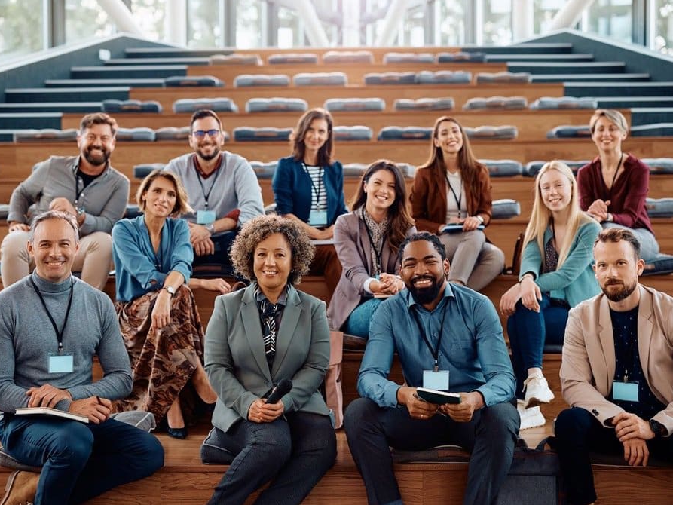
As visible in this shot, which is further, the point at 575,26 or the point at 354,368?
the point at 575,26

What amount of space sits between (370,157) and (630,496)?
2396mm

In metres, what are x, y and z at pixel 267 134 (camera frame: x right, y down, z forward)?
(-0.36, -0.62, 4.22)

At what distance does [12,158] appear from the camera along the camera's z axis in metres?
4.15

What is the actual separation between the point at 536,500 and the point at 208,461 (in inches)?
34.7

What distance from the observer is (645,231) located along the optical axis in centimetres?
301

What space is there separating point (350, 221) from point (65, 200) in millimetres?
1062

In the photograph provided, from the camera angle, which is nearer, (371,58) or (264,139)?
(264,139)

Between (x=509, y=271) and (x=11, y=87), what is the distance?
14.2 feet

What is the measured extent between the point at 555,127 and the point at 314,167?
76.3 inches

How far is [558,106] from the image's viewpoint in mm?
4729

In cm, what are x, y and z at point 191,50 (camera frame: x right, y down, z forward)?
(-130, -181, 717)

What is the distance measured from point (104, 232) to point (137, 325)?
1.93 feet

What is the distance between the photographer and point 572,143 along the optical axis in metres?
4.15

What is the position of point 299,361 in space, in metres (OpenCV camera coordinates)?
(-0.10, 0.30, 2.24)

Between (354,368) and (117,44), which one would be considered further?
(117,44)

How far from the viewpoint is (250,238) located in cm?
229

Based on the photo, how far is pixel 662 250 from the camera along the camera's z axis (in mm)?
3291

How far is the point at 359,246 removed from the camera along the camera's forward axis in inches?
109

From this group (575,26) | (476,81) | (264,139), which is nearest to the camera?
(264,139)

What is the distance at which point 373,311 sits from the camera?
8.40 ft

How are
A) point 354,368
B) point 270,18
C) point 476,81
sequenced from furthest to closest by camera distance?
point 270,18 > point 476,81 > point 354,368

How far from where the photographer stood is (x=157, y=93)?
18.1 feet
